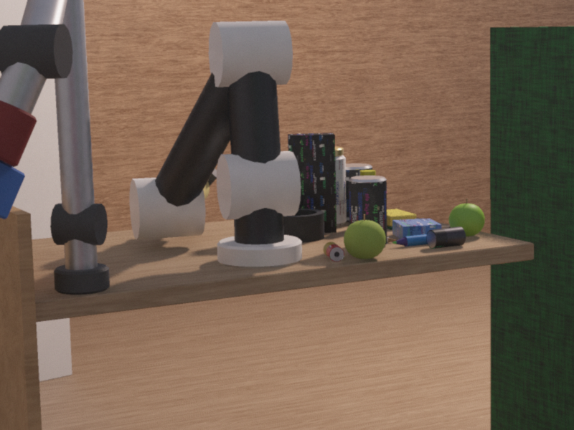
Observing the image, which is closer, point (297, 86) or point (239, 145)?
point (239, 145)

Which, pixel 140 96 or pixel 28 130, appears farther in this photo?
pixel 140 96

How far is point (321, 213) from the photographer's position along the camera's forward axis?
239.1 centimetres

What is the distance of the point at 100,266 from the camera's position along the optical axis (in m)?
1.984

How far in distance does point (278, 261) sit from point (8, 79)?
2.453 feet

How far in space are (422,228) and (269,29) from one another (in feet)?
1.572

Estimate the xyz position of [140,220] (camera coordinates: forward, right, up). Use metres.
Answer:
(2.267, -0.253, -0.009)

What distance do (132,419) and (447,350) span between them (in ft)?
3.988

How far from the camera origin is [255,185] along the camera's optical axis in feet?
6.943

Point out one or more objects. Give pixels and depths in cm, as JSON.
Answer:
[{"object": "box", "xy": [316, 173], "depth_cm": 245.0}]

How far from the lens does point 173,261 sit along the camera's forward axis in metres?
2.202

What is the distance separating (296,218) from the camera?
7.726ft

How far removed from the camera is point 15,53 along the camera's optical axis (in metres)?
1.478

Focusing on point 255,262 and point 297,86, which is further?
point 297,86

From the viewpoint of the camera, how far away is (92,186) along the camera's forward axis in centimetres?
195.9

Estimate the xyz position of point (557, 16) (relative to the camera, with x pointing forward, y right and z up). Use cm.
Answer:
(677.2, 140.0, 102.9)

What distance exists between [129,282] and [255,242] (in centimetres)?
22.8

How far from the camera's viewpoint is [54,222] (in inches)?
76.62
